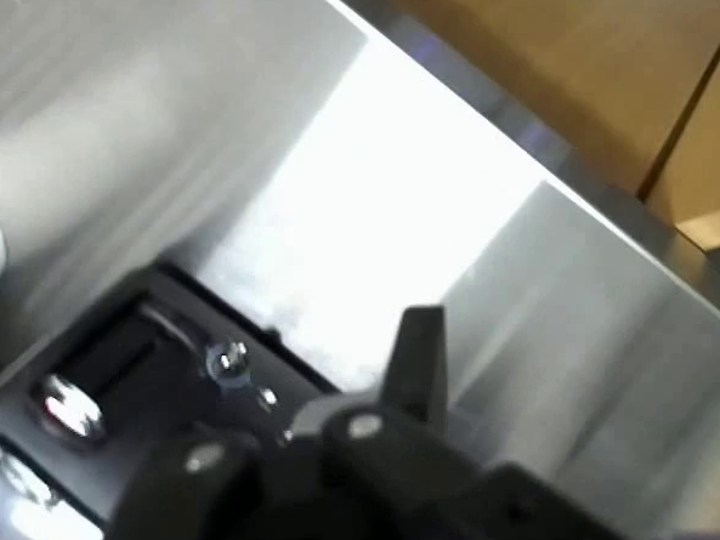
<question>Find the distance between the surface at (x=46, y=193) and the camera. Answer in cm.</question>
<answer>56.8 centimeters.</answer>
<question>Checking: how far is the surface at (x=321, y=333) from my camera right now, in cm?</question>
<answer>52.7 centimeters.</answer>
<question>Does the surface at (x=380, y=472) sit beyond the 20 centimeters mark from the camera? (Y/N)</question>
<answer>N.</answer>
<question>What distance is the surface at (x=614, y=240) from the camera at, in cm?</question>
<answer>42.7 centimeters.</answer>
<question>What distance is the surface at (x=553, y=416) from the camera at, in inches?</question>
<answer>19.9 inches.</answer>
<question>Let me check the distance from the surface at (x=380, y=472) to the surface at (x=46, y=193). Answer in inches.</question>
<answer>19.7 inches.</answer>
